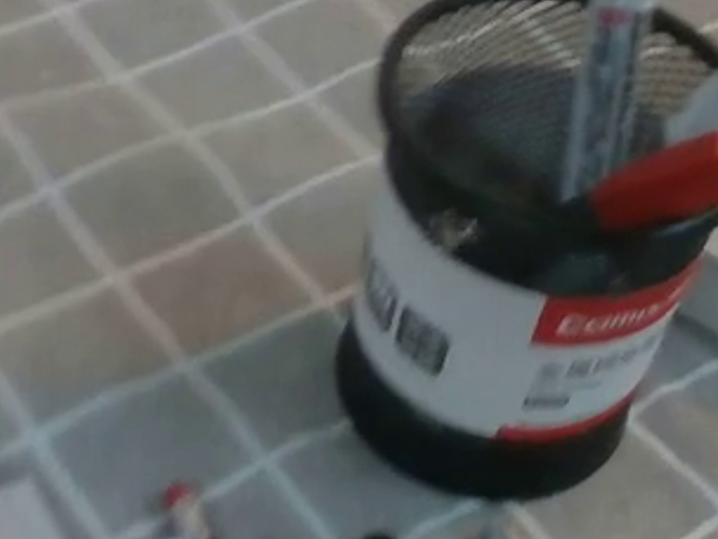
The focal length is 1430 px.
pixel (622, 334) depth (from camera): 12.6 inches.
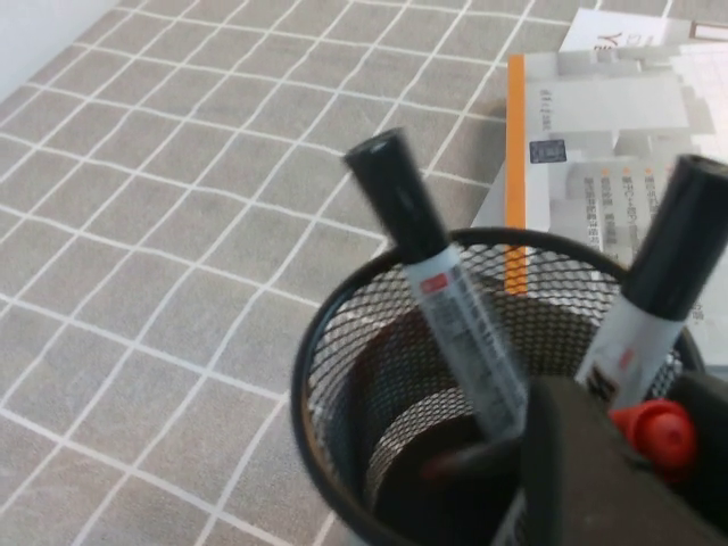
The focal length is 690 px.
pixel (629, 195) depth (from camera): 10.9 inches.
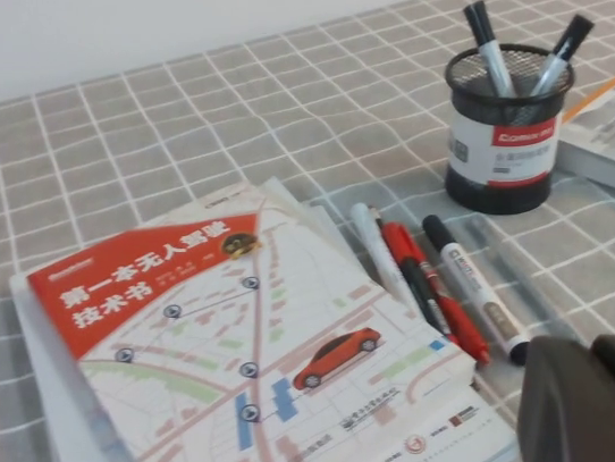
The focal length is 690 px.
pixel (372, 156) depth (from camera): 22.8 inches.
